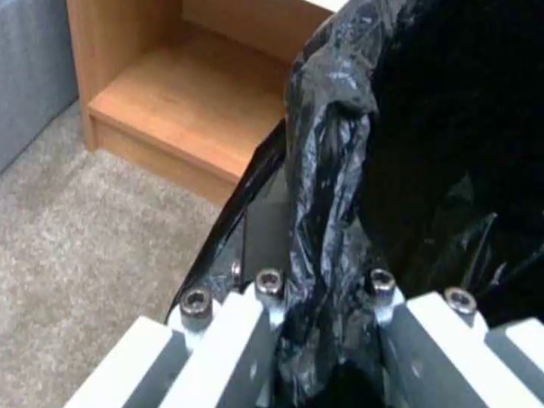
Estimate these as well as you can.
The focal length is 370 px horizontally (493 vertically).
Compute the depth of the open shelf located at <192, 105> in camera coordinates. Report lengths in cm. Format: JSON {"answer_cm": 59.7}
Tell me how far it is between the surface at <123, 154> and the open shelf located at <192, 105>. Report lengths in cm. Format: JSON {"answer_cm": 12.5}
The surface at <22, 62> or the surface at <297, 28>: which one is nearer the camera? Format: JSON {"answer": "surface at <22, 62>"}
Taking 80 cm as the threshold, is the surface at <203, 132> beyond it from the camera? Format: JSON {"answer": false}
